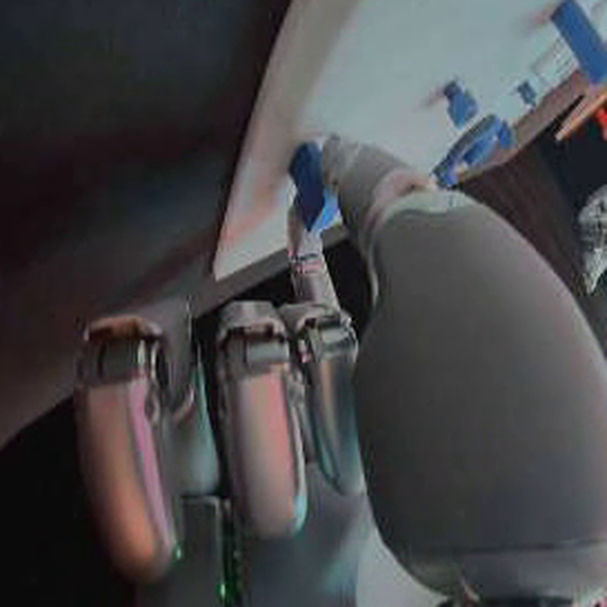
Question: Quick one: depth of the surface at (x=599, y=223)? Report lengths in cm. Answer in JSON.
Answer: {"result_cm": 23.5}

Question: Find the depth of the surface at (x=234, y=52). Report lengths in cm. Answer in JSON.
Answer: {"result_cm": 7.0}

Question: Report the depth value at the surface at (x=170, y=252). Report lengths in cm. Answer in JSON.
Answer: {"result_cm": 13.7}

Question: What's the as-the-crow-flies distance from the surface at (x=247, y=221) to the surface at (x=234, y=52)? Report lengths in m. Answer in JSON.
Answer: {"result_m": 0.078}

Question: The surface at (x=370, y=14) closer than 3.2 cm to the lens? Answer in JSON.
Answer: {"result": false}

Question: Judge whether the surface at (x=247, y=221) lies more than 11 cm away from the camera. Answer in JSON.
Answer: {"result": true}

